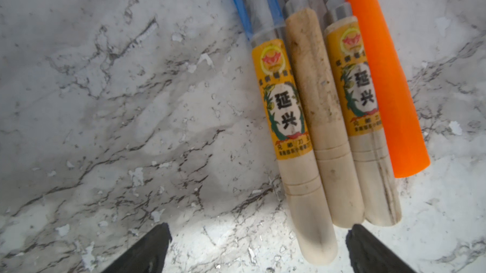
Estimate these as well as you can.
Could you work out how far sideways the hand needs to shift to line up with the outermost labelled handle at pixel (285,110) (inches)?
0.7 inches to the right, more or less.

How far above or below the gripper's pointing line does the outermost labelled handle at pixel (285,110) sit in the in-hand camera (inches)?
About 2.0 inches up.

